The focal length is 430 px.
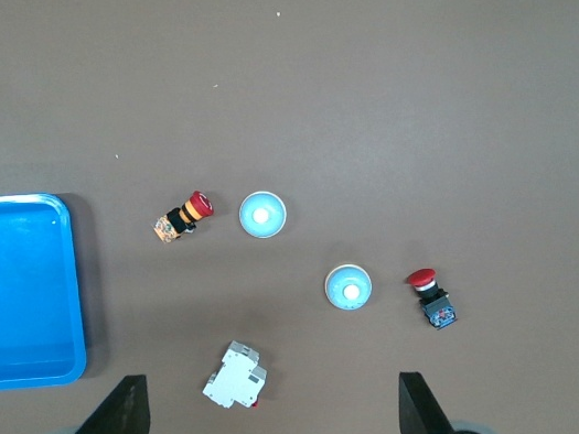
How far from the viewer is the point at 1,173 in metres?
0.599

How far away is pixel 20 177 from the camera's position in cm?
59.8

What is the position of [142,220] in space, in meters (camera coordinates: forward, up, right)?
(0.597, -0.006, -0.203)

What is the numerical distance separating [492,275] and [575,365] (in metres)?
0.181

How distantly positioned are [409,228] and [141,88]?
41.4 cm

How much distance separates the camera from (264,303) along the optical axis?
599mm

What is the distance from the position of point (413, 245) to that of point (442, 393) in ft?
0.726

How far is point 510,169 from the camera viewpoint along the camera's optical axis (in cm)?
57.8

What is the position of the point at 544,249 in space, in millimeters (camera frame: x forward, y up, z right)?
(583, -46, 357)

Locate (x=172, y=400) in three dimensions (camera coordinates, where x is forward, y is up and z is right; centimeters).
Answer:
(61.0, -26.5, -16.8)

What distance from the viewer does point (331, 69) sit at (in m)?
0.579

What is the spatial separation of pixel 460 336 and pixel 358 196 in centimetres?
24.7

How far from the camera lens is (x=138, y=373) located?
0.609m

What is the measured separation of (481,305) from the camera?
590 millimetres

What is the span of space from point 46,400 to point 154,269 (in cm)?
25.2

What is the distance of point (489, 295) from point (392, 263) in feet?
0.478

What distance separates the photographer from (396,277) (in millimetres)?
592

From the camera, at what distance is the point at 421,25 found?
1.877 ft
